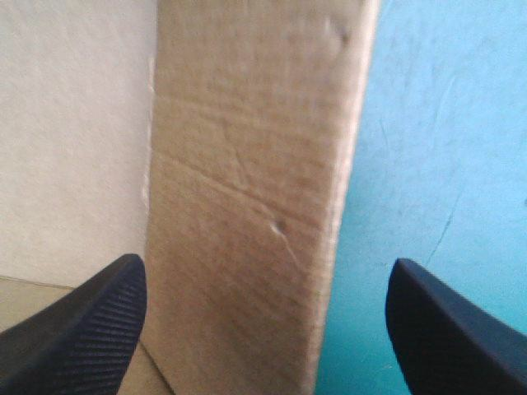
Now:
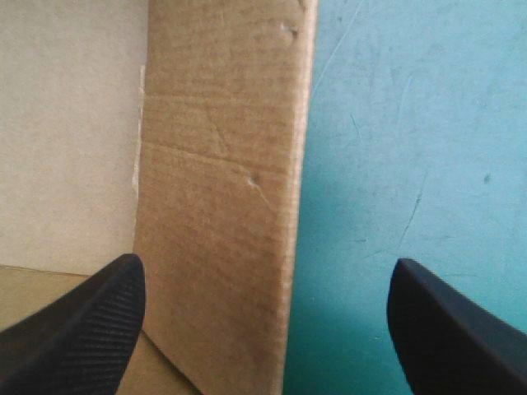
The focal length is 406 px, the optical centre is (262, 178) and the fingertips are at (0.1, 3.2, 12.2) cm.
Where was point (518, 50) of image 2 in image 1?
out of view
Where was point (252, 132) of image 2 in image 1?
[279, 166]
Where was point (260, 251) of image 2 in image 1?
[284, 314]
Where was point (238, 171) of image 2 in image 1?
[260, 211]
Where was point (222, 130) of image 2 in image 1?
[242, 156]
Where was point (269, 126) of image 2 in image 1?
[301, 163]
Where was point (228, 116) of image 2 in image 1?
[250, 140]
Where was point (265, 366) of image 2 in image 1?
out of view
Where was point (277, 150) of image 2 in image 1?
[310, 196]
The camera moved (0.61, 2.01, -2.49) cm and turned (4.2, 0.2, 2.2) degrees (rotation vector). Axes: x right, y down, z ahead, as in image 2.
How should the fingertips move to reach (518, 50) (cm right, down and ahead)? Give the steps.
Match in image 1: out of view, so can't triangulate
Depth by eye ~ 21.3 cm
Right of the camera ~ 13.3 cm
Down from the camera ~ -6.6 cm
From the fingertips = (right, down, depth) - fingertips = (13.3, -6.6, 21.3) - (0.1, 3.2, 12.2) = (13.2, -9.8, 9.1) cm
Is that point where the fingertips would close? no
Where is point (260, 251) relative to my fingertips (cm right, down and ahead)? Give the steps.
Match in image 1: (284, 314)
Lens distortion: small
Without the rotation = (284, 314) rotated by (-4.2, -0.2, -2.2) degrees = (289, 347)
Parallax in y = 347 - 251 = 96 px
Pixels from centre = 347 - 178 = 169 px
Depth = (focal length * move down - pixels from centre * move ahead) / parallax = (406 * 2.01 - 169 * (-2.49)) / 96 = (816.06 - (-420.81)) / 96 = 1236.87 / 96 = 12.9 cm
Right of the camera = (x - centre x) * depth / focal length = (260 - 262) * 12.9 / 406 = -0.1 cm
Down from the camera = (y - centre y) * depth / focal length = (251 - 178) * 12.9 / 406 = 2.3 cm
From the fingertips = (right, down, depth) - fingertips = (-0.1, 2.3, 12.9) - (0.1, 3.2, 12.2) = (-0.2, -0.9, 0.7) cm
Is that point where the fingertips would close? maybe
